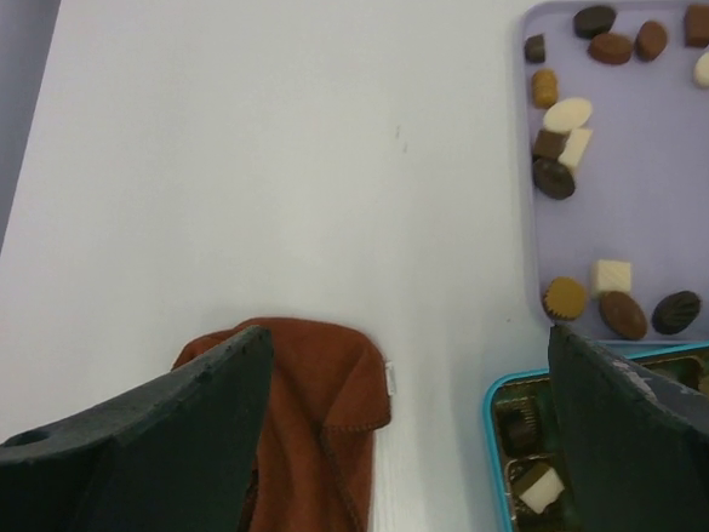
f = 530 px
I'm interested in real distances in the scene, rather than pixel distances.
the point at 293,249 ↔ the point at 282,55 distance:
19.0 cm
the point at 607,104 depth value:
40.8 cm
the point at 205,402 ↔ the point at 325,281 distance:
29.7 cm
